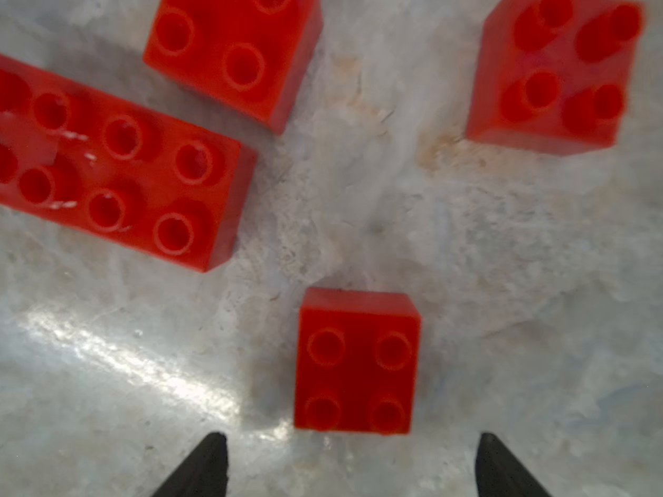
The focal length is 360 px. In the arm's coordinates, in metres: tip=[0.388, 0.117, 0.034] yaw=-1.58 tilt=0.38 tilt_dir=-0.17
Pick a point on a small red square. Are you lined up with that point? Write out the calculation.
Small red square: pixel (357, 360)
Going straight down, the gripper lands at: (356, 409)
Error right in the picture ~ -0.001 m
Error up in the picture ~ 0.024 m
Picture right, in the arm's axes = (cos(yaw), sin(yaw)) = (cos(-1.58), sin(-1.58)) = (-0.009, -1.000)
Picture up, in the arm's axes = (-sin(yaw), cos(yaw)) = (1.000, -0.009)
Move = error right * picture right + error up * picture up = -0.001 * (-0.009, -1.000) + 0.024 * (1.000, -0.009) = (0.024, 0.001) m
Goal = tip + move = (0.388, 0.117) + (0.024, 0.001) = (0.412, 0.118) m
Length of the move = sqrt(0.024**2 + 0.001**2) = 0.024 m
Lined up (within 0.02 m)? 0.024 >= 0.02, so no
